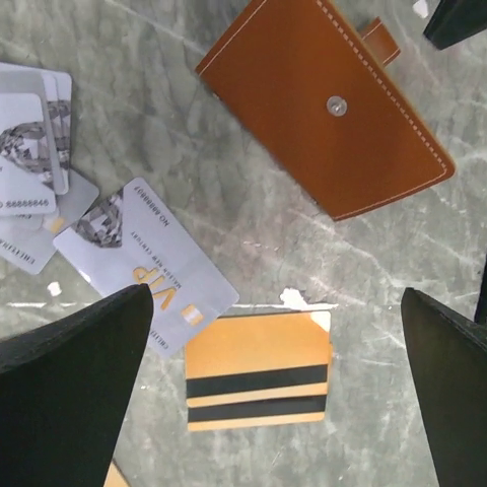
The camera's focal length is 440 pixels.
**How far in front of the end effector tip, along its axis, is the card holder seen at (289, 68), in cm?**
Roughly 8.9 centimeters.

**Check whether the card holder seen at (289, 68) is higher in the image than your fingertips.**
Yes.

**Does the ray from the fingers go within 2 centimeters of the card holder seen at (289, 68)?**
No.

